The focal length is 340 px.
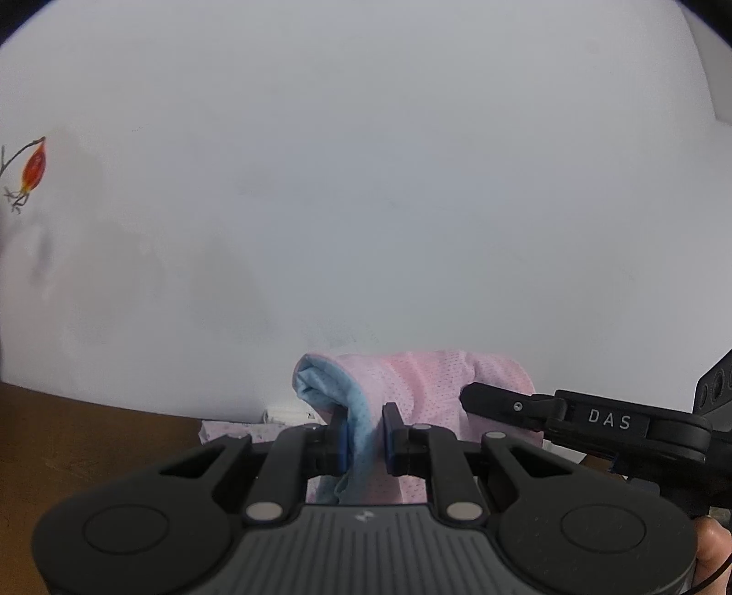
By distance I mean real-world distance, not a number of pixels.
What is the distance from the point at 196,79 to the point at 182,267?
238 mm

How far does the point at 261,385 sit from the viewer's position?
529 mm

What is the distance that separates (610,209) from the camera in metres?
0.649

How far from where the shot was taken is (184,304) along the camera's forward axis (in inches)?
16.21

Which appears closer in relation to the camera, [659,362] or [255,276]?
[255,276]

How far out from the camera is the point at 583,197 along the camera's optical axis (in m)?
0.593

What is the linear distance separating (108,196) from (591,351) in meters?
1.246

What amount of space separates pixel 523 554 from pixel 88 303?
50.6 centimetres

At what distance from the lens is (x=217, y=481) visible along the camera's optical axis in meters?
0.068

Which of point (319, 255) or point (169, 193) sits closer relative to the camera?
point (169, 193)

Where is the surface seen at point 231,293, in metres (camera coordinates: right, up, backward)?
(-0.182, 0.050, -0.434)

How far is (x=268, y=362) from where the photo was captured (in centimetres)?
51.3

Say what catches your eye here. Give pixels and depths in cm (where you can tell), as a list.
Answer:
- pink mesh garment [426,380]
- white wall [366,183]: 42.9 cm

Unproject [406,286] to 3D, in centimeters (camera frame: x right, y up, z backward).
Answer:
(6.5, 7.2, -54.4)

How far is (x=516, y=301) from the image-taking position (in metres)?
0.668

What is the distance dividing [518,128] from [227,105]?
1.479 feet

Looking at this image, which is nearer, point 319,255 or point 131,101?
point 131,101

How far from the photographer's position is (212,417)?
51.6 cm
